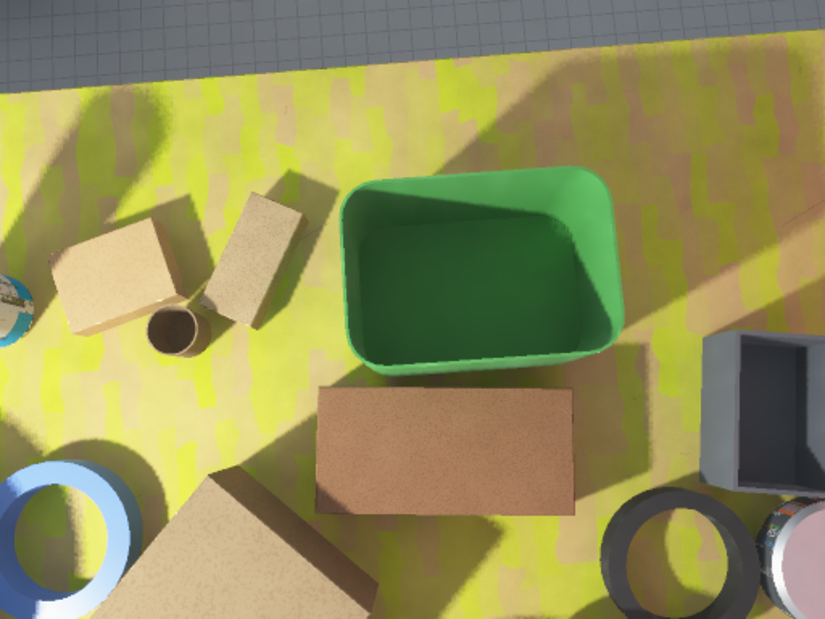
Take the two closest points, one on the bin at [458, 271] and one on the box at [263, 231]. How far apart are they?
Approximately 4.0 centimetres
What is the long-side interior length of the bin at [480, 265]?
Approximately 15.6 centimetres
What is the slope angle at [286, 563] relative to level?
Approximately 0 degrees
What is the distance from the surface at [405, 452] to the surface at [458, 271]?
Approximately 13.8 centimetres
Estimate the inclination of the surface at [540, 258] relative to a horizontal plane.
Approximately 0 degrees
